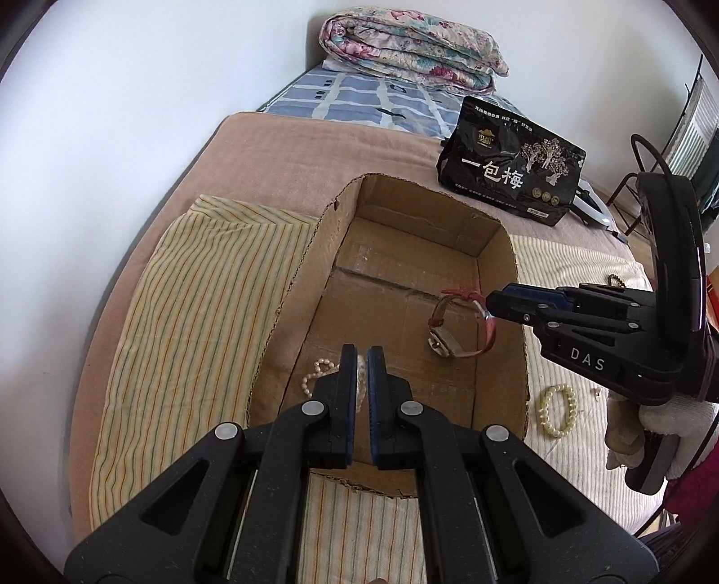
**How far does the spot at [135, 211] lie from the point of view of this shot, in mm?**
256

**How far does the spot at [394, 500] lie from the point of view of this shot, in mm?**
163

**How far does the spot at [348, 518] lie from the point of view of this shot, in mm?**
151

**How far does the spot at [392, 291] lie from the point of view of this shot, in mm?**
262

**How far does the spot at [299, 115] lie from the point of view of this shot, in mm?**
517

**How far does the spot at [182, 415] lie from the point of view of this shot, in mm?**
171

